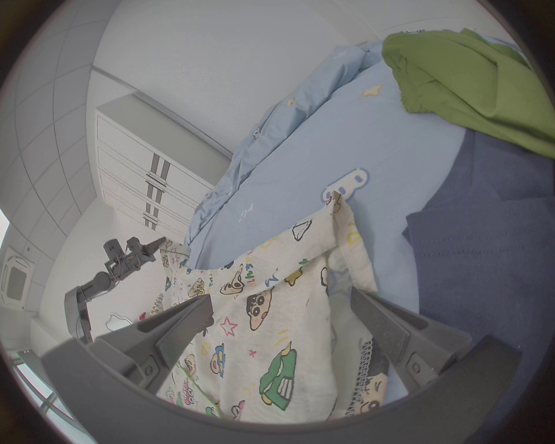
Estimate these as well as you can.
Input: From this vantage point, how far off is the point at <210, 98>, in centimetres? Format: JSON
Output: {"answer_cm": 108.4}
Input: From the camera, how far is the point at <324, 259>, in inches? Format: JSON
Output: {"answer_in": 4.2}
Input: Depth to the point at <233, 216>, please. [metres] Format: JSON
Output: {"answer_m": 0.398}
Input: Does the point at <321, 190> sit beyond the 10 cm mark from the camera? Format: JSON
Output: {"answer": true}
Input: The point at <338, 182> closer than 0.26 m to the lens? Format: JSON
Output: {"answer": true}
